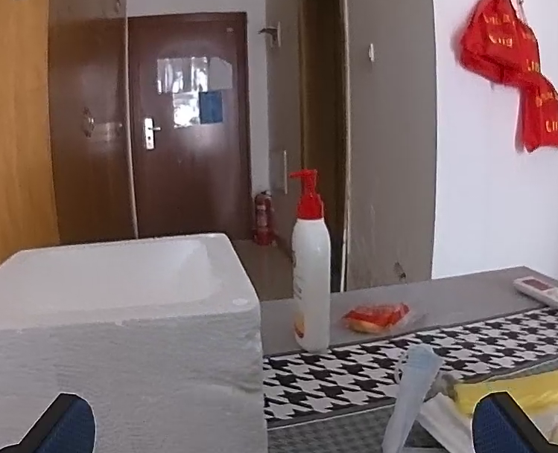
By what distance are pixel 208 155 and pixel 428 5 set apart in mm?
2755

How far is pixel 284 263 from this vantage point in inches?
133.93

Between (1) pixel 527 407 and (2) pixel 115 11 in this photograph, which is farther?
(2) pixel 115 11

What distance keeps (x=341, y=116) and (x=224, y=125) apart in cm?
168.3

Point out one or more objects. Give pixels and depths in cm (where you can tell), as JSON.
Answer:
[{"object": "yellow cloth", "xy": [516, 388]}, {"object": "white foam box", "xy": [115, 362], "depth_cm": 20.4}]

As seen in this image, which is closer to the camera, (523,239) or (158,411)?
(158,411)

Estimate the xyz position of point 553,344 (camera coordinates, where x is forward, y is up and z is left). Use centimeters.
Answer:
(47.6, -13.8, -33.7)

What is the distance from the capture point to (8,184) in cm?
130.8

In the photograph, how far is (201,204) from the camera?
13.131 ft

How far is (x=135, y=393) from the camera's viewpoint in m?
0.209

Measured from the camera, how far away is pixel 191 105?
3.818 m

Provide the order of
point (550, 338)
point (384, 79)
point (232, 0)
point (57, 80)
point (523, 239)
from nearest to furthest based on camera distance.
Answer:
point (550, 338) < point (57, 80) < point (523, 239) < point (384, 79) < point (232, 0)

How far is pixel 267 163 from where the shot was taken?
4.063 meters

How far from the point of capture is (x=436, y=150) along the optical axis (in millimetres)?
1509

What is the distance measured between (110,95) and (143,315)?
9.204ft

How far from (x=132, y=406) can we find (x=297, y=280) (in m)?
0.305

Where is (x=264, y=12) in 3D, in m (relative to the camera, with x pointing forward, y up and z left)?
(3.790, 1.923, 0.134)

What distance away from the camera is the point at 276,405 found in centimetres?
40.3
